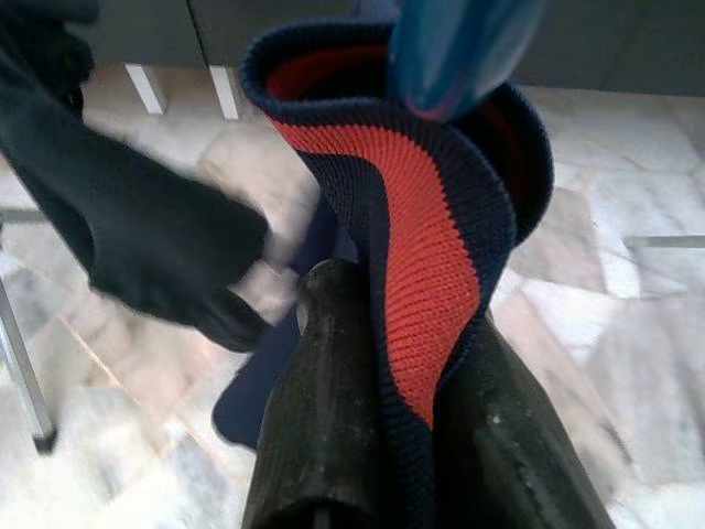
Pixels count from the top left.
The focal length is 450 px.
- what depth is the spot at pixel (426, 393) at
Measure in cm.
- Approximately 5.7 cm
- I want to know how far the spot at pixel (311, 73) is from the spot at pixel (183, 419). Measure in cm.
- Approximately 80.9 cm
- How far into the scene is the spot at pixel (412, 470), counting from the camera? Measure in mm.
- Approximately 54 mm
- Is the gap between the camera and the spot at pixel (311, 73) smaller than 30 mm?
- No
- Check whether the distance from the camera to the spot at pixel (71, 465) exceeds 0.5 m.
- Yes
